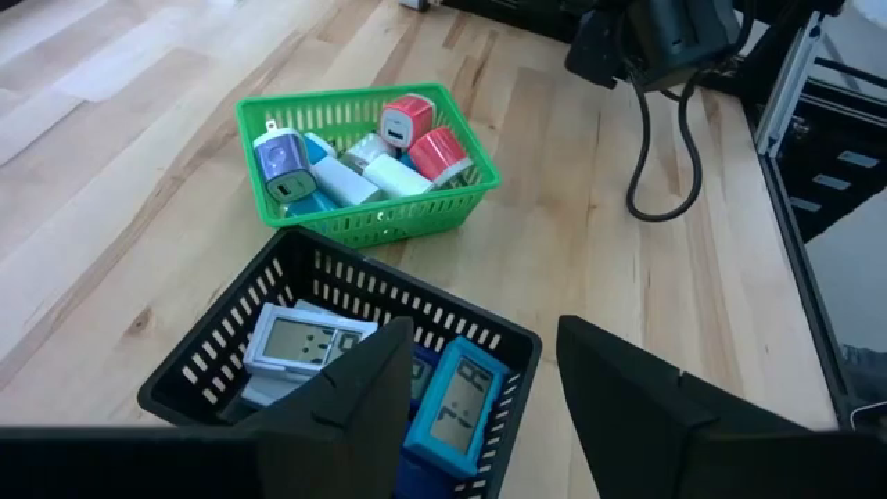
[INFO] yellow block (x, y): No yellow block visible.
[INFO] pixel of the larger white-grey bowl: Larger white-grey bowl not found.
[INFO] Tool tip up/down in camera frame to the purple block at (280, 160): Up.
